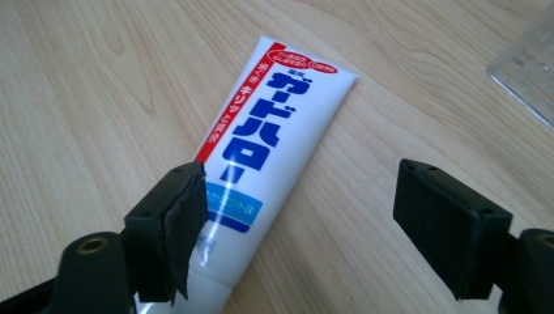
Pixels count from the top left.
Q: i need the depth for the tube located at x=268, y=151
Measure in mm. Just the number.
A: 123
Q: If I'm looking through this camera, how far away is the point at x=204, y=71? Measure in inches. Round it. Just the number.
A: 7
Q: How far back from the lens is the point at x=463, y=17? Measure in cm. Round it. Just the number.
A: 18
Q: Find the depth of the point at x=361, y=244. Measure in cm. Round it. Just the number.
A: 14
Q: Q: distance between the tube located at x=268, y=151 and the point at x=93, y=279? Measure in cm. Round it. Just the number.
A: 8
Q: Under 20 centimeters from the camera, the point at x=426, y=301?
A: Yes
